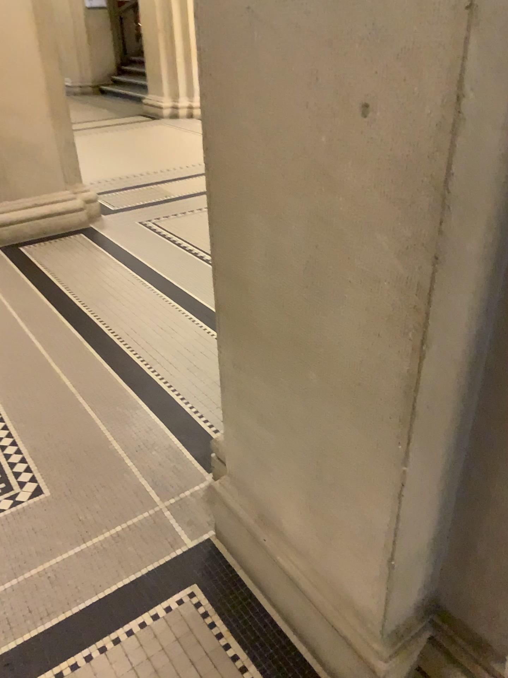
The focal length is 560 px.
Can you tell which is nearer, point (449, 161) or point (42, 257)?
point (449, 161)

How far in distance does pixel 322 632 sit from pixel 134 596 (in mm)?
584

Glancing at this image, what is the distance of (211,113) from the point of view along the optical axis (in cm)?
114

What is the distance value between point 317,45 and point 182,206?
3998mm

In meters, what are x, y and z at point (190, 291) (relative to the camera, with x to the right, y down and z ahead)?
(-0.39, -0.25, 3.49)

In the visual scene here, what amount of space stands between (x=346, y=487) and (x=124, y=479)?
1142 millimetres

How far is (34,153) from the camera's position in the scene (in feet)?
13.8

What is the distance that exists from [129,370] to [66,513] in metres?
0.91

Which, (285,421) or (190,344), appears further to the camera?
(190,344)

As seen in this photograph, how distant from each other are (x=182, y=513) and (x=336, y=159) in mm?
1418

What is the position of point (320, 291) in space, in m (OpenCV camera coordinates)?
(0.12, -0.07, 1.03)

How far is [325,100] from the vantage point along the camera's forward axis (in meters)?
0.87

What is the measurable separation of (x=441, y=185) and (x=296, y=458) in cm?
75

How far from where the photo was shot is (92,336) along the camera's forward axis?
302 centimetres

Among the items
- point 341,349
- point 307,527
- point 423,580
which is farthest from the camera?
point 307,527

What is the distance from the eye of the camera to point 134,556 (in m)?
1.78

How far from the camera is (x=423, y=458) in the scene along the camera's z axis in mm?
1033

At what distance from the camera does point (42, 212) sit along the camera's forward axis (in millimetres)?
4371

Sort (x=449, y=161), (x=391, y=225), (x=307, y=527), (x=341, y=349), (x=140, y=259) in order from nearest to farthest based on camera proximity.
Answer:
(x=449, y=161) < (x=391, y=225) < (x=341, y=349) < (x=307, y=527) < (x=140, y=259)

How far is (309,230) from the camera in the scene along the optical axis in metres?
1.01

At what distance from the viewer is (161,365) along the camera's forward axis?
8.93 ft

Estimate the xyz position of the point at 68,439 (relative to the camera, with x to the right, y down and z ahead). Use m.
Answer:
(-0.75, 0.44, 2.27)
